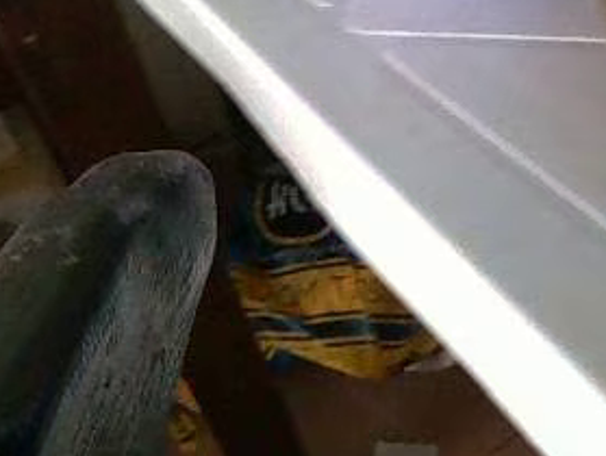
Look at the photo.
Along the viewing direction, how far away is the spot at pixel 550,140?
Approx. 8 inches
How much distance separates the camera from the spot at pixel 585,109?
Approx. 9 inches
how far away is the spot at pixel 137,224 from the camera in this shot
Approx. 3 inches
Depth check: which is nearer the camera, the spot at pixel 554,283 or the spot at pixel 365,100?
The spot at pixel 554,283
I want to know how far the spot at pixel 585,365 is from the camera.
Approx. 6 inches
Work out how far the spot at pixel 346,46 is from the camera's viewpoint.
Approx. 11 inches
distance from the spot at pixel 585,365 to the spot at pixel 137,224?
Approx. 4 inches
